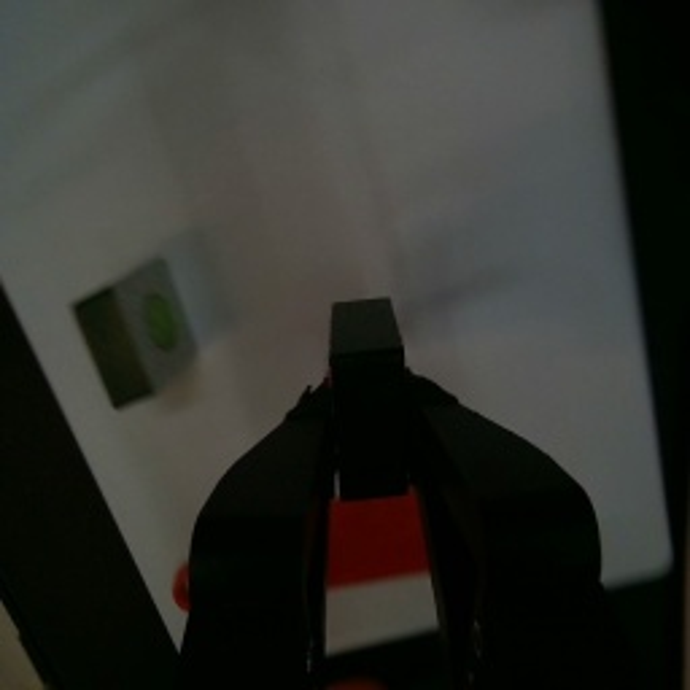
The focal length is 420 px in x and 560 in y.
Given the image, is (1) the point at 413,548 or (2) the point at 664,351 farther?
(1) the point at 413,548

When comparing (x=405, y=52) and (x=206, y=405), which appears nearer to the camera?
(x=405, y=52)

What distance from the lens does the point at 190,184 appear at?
177 millimetres

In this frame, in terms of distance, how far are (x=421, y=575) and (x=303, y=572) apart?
16.3cm

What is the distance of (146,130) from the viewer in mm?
174

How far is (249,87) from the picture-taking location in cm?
16.4

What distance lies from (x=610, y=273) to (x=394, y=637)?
17.5 cm

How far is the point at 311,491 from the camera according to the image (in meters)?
0.08

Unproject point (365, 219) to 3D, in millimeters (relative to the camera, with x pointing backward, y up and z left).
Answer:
(-173, 39, -7)

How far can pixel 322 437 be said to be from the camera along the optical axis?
0.10 metres

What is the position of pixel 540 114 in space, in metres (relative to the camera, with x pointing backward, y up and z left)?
(-0.154, 0.064, -0.071)

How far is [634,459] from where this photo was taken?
0.19 metres

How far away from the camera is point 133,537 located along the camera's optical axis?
0.23 m

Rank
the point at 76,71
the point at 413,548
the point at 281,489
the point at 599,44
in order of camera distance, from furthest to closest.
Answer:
the point at 413,548 → the point at 76,71 → the point at 599,44 → the point at 281,489

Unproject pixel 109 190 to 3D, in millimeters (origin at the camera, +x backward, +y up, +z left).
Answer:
(-183, 51, 104)

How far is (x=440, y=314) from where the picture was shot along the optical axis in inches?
7.05

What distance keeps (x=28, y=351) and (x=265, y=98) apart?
157 mm

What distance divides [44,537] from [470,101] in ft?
0.93

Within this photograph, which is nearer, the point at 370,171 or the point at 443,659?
the point at 370,171

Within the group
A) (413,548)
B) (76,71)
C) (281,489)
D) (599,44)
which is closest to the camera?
(281,489)

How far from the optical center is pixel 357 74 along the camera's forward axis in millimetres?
158

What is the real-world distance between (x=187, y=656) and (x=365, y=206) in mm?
136
